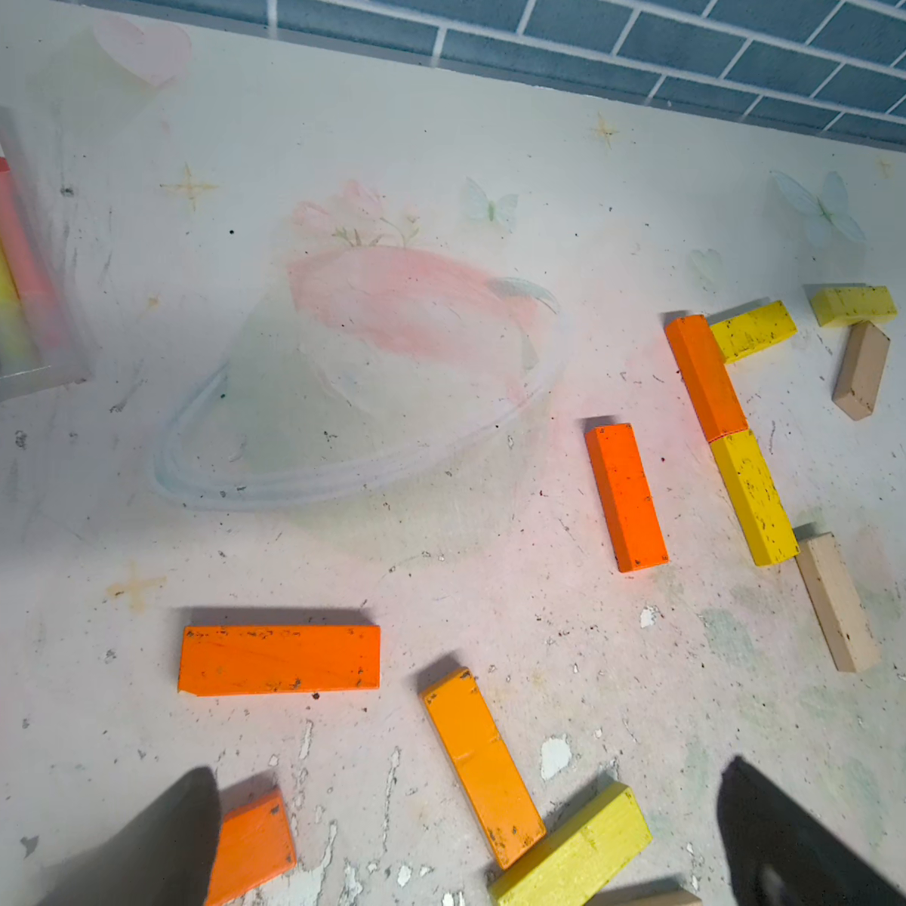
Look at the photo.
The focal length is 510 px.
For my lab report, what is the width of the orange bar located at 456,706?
2.7 centimeters
